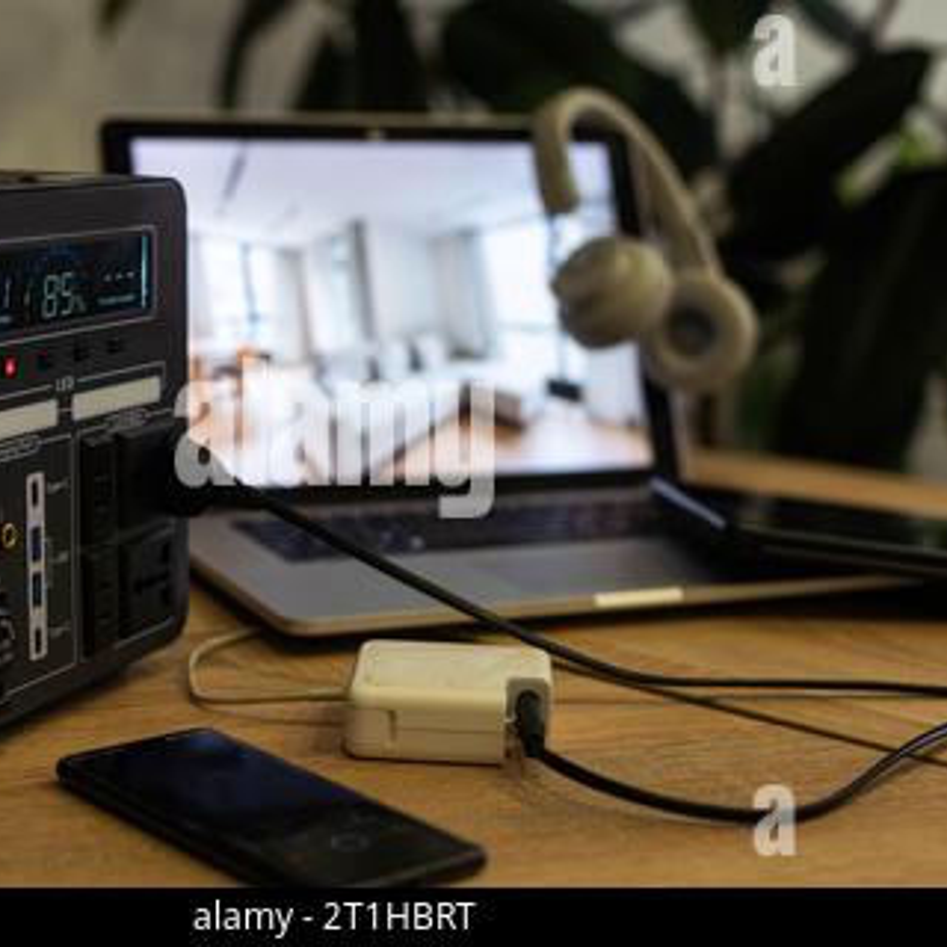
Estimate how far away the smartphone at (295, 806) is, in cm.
56.4
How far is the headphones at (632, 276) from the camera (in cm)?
106.2
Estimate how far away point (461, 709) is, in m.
0.639
